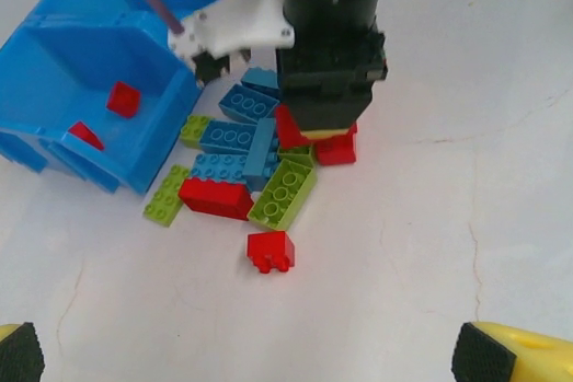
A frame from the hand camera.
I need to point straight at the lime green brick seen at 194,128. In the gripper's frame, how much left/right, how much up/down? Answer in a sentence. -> To center the lime green brick seen at 194,128 on the tool axis, the gripper moves 4.9 cm left and 7.0 cm down.
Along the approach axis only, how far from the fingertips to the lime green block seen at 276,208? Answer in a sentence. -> The lime green block seen at 276,208 is 25.3 cm ahead.
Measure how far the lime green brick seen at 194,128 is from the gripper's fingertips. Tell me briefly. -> About 37.4 cm straight-line.
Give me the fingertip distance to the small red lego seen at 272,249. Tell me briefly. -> roughly 24.5 cm
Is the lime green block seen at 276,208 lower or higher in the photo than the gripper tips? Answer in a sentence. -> In the photo, the lime green block seen at 276,208 appears higher than the gripper tips.
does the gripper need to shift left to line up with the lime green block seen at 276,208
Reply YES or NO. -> NO
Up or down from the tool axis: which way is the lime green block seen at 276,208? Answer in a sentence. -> To aim directly at the lime green block seen at 276,208, the end effector must shift, in its own frame, down.
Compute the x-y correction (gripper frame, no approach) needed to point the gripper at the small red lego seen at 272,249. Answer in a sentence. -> To line the gripper up with the small red lego seen at 272,249 in its own frame, it should move 2.4 cm right and 11.9 cm down.
